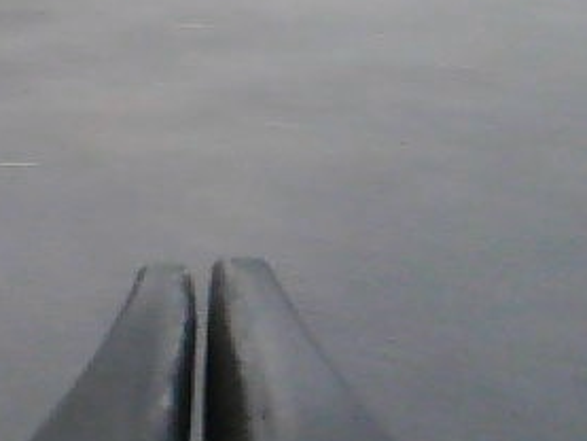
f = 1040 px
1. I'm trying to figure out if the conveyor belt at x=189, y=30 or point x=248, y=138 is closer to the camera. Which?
point x=248, y=138
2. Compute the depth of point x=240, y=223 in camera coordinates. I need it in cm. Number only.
47
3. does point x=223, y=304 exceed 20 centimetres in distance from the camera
no
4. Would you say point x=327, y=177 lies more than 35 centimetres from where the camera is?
yes
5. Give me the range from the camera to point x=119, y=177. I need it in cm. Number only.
50
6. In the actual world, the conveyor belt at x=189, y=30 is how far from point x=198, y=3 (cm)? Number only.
5
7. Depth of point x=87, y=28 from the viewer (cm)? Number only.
66
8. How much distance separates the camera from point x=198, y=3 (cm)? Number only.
71
